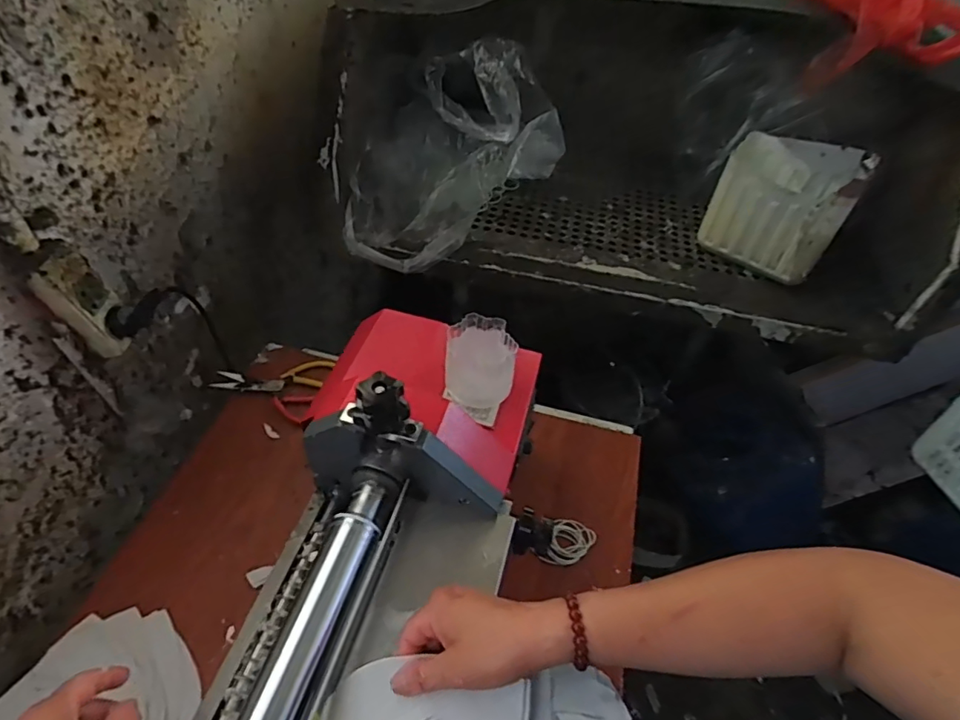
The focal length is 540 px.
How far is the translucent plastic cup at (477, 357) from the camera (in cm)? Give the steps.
Edge pixels: (477, 313), (477, 407)
Physical span ≈ 10.2 cm
Span in pixels = 407 - 313 = 94 px
Depth = focal length * physical span / span in pixels = 540 * 10.2 / 94 = 58.6 cm
